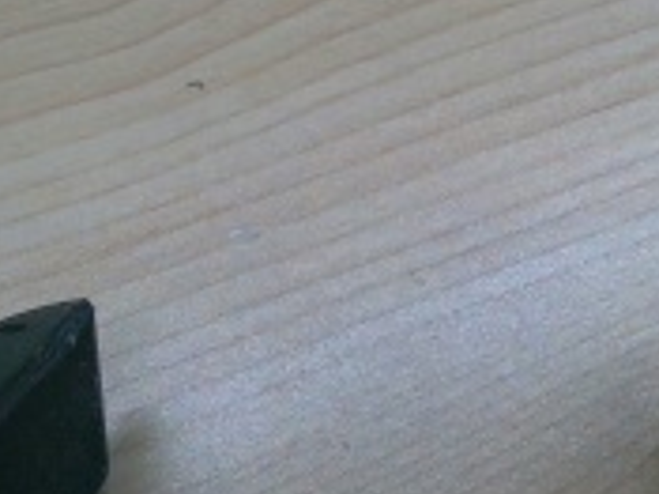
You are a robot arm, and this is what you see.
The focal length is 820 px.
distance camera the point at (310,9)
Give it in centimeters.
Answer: Roughly 14.6 cm from the viewpoint.
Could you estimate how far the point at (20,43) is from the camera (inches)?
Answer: It's about 5.6 in away.
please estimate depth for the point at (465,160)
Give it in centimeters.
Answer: That's 12.9 cm.
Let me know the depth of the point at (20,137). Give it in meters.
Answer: Maybe 0.131 m.
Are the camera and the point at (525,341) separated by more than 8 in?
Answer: No.
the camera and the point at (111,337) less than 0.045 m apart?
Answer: No.
